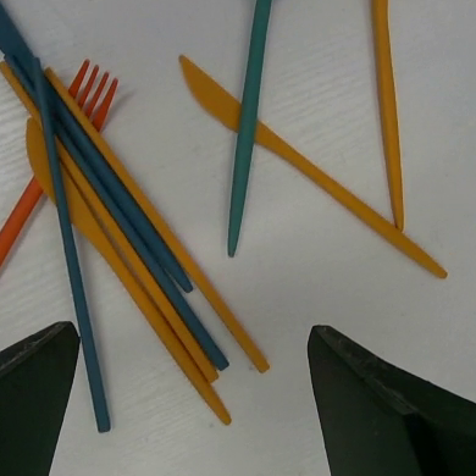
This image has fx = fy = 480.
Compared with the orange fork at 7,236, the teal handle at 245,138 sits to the right in the photo.
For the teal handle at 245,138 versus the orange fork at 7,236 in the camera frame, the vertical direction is up.
